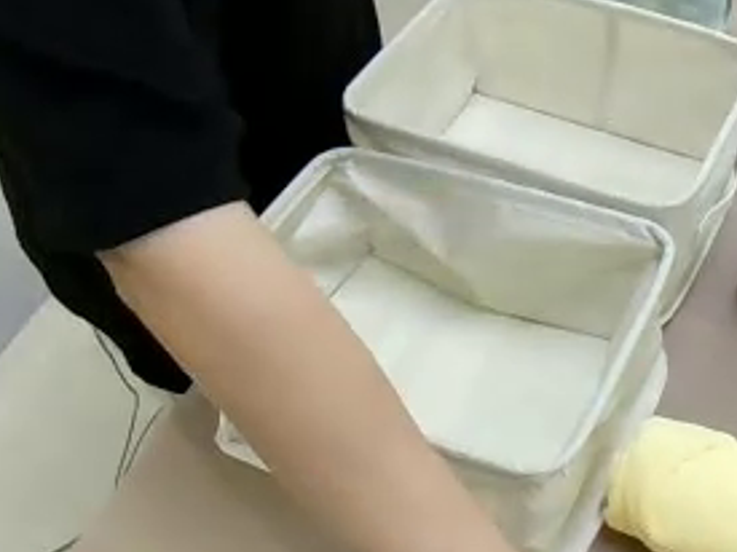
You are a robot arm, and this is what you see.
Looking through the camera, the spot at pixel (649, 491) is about 56.7 centimeters away.
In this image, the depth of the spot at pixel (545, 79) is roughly 87.8 centimeters.
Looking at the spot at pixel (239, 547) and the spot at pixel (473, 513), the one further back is the spot at pixel (239, 547).
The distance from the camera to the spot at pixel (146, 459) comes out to 70.7 centimeters.
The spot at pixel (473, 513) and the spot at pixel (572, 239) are 25.8 centimeters apart.
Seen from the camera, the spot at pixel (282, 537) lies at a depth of 64.9 centimeters.
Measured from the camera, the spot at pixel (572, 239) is 65.5 centimeters away.
